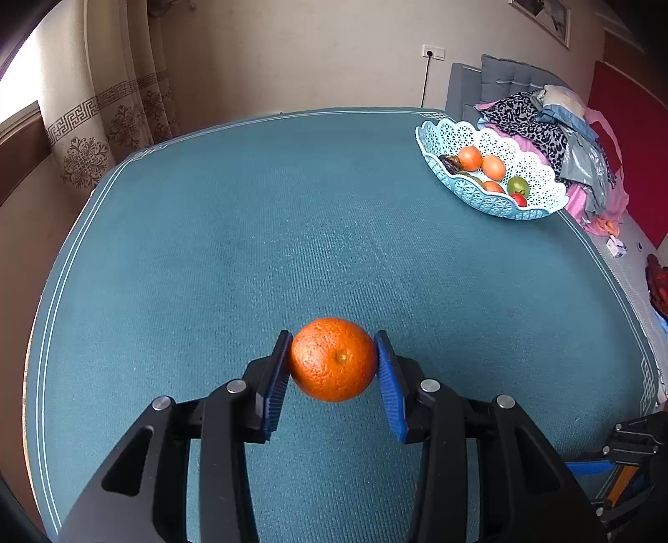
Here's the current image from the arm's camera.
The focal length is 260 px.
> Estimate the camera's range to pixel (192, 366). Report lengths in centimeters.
15.1 centimeters from the camera.
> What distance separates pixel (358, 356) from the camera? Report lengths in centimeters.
10.0 centimeters.
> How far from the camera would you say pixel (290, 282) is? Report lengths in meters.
I'd say 0.198 meters.
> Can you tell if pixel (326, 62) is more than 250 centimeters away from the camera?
no
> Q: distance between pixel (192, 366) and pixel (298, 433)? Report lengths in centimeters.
Around 8.4 centimeters, point to point.
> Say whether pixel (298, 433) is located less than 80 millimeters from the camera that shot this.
no
